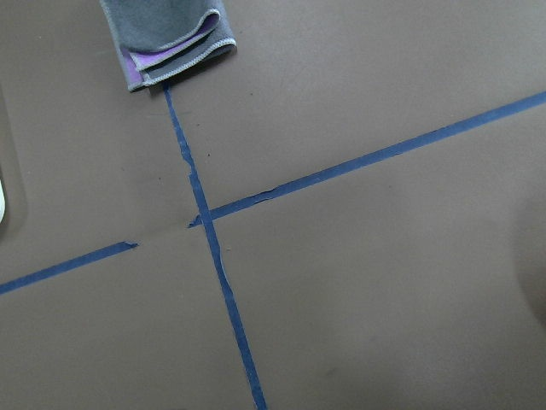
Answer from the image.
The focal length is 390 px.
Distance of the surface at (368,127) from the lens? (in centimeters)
37.1 centimetres
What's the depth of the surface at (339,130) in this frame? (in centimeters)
37.4 centimetres
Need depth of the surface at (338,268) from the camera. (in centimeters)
36.0 centimetres
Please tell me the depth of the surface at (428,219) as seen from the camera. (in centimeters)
35.5 centimetres
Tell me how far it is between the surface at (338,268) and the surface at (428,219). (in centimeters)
9.2 centimetres
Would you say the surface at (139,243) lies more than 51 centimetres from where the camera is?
No
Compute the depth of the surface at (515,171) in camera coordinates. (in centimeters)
35.0 centimetres
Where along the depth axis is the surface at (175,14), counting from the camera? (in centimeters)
39.0 centimetres
